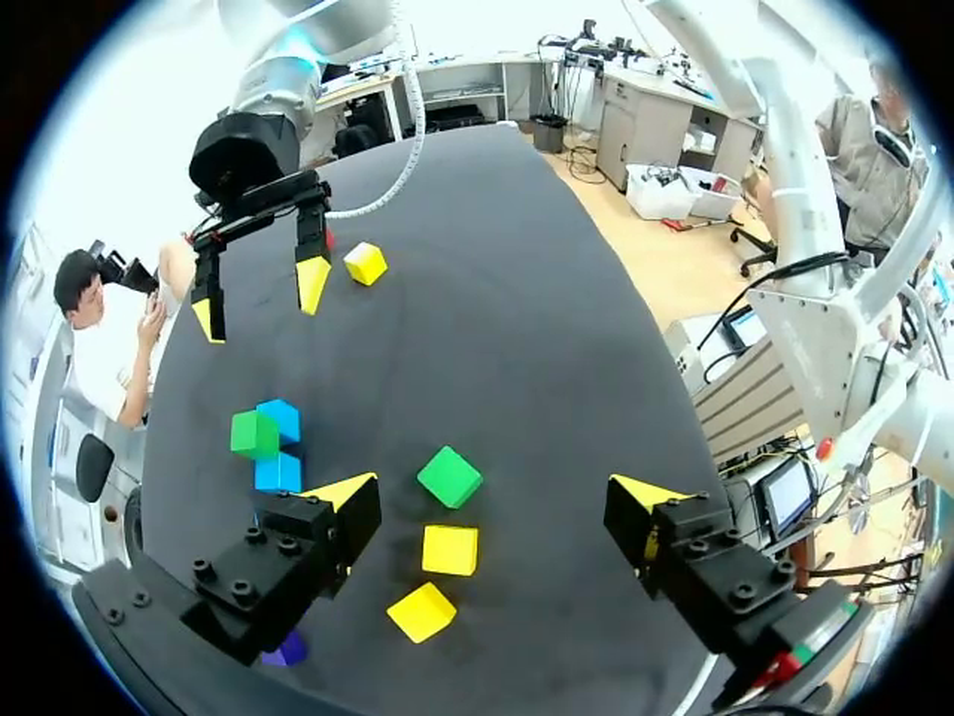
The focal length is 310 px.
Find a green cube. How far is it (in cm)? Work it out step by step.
Location: (449, 478)
Endpoints: (429, 459), (470, 497)
Span in the image = sqrt((470 - 429)^2 + (497 - 459)^2) = 56 px
True span ≈ 3.6 cm
Distance from the camera = focal length * true span / span in the image = 310 * 3.6 / 56 = 19.9 cm
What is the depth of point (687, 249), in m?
1.396
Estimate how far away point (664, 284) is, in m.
1.276
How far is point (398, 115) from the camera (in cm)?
167.9
